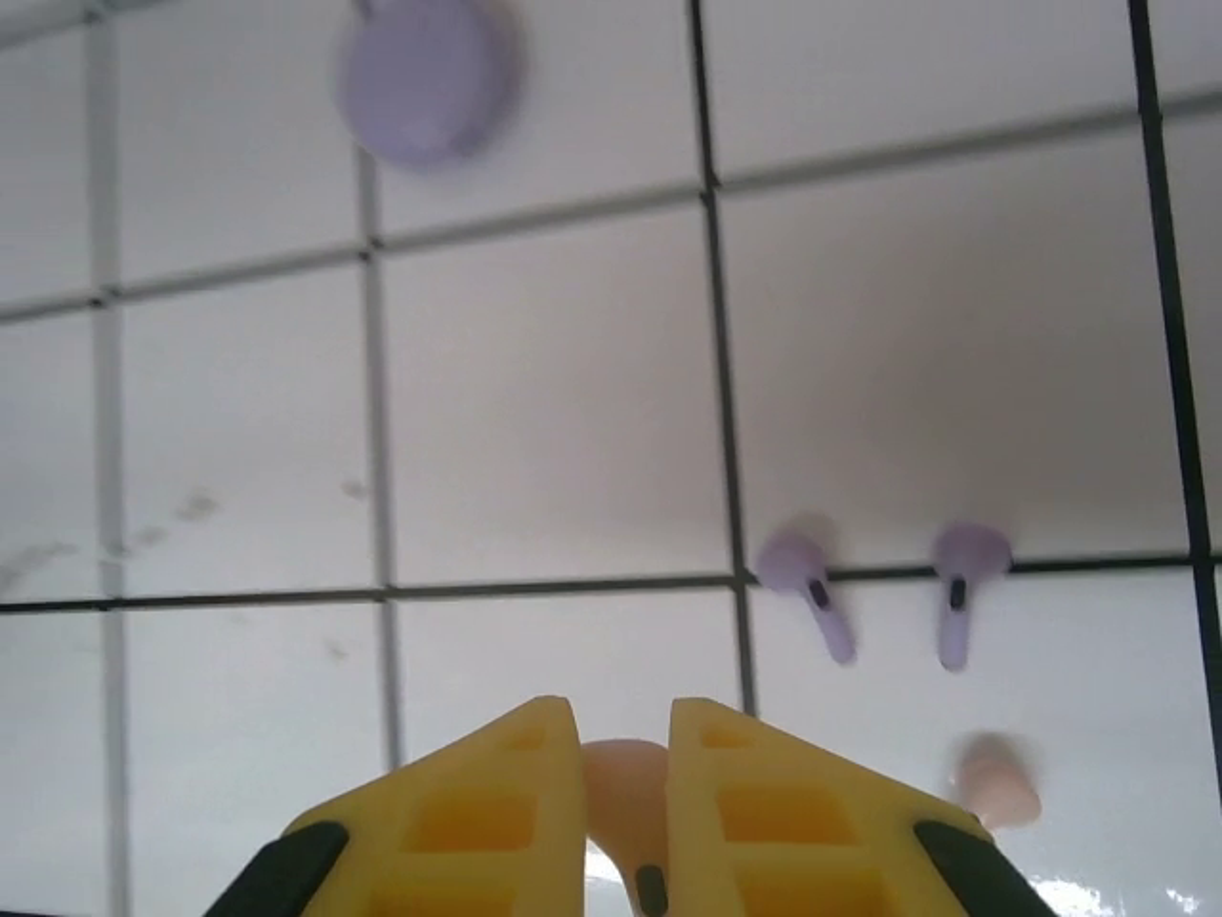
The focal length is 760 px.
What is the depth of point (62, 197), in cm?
25.3
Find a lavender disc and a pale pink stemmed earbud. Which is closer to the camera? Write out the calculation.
Lavender disc: pixel (426, 77), depth ≈ 19.6 cm
Pale pink stemmed earbud: pixel (625, 793), depth ≈ 9.2 cm
Depths: 9.2 < 19.6
Answer: pale pink stemmed earbud
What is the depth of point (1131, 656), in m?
0.164
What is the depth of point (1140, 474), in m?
0.165
